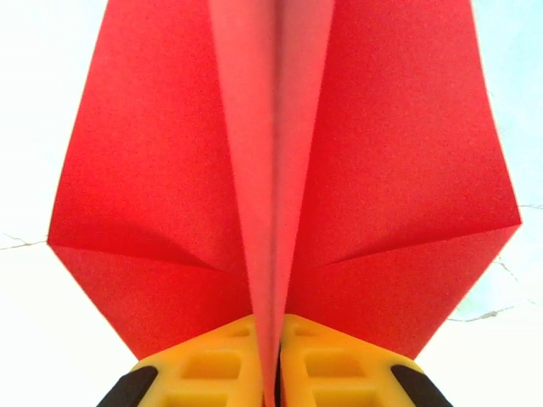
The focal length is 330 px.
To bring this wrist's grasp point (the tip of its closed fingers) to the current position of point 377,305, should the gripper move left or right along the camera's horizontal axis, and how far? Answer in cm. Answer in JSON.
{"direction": "right", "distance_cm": 2.6}

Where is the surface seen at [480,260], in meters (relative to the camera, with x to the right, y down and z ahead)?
(0.052, 0.014, 0.080)

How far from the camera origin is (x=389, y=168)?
0.076m

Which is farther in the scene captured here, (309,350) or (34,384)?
(34,384)

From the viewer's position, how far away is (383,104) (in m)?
0.073

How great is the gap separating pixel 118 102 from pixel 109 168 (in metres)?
0.015

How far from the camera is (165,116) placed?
0.247ft

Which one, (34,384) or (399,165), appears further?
(34,384)

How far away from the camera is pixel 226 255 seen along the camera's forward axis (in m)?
0.083

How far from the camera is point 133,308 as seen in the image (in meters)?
0.085

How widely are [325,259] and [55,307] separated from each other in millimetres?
78

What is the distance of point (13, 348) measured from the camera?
0.326 ft

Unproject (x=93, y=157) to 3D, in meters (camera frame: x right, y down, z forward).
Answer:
(-0.040, -0.011, 0.077)

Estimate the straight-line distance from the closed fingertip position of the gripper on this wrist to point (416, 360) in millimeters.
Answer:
42

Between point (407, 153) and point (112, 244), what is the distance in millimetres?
73

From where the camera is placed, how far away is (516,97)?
0.073 metres

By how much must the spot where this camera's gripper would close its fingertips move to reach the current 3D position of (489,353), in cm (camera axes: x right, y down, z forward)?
(6.1, 0.7, 0.1)

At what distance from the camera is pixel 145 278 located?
0.083 m

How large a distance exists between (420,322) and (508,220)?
0.108 feet

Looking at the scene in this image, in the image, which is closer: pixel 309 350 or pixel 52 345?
pixel 309 350

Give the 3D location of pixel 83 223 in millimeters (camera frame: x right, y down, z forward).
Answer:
(-44, 4, 79)

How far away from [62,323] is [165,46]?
8.2cm

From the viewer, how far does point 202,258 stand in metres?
0.082

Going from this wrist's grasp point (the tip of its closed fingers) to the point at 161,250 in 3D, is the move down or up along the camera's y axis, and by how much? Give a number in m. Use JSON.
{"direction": "up", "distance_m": 0.024}
